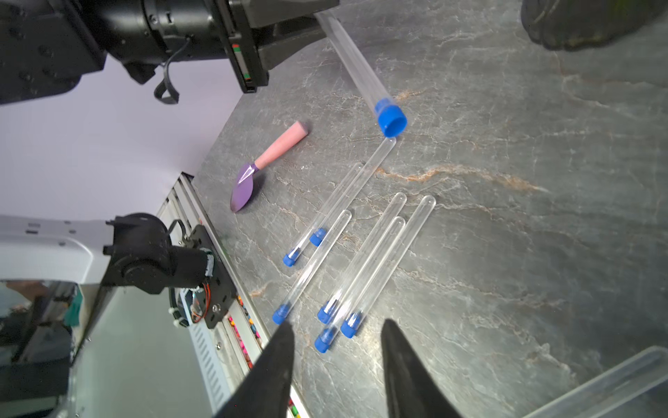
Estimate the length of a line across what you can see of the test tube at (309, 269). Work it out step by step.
Physical size ≈ 16.0 cm
Opposite edges: (275, 322), (349, 210)
Size in the image = √((349 − 275)² + (322 − 210)²) = 134 px
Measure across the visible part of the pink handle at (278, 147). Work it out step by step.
Physical size ≈ 10.2 cm
Opposite edges: (257, 168), (304, 125)
Size in the image = √((304 − 257)² + (168 − 125)²) = 64 px
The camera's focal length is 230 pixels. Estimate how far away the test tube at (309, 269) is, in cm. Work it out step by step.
Depth = focal length × physical size / size in the image = 230 × 16.0 / 134 = 27.5 cm
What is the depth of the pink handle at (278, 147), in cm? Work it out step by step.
Depth = focal length × physical size / size in the image = 230 × 10.2 / 64 = 36.7 cm
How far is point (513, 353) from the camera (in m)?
0.179
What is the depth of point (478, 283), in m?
0.204
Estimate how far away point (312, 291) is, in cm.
29.4
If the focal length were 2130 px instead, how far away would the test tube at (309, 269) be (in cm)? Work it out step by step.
Depth = focal length × physical size / size in the image = 2130 × 16.0 / 134 = 254.3 cm
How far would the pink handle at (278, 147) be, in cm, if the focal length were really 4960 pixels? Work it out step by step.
Depth = focal length × physical size / size in the image = 4960 × 10.2 / 64 = 790.5 cm
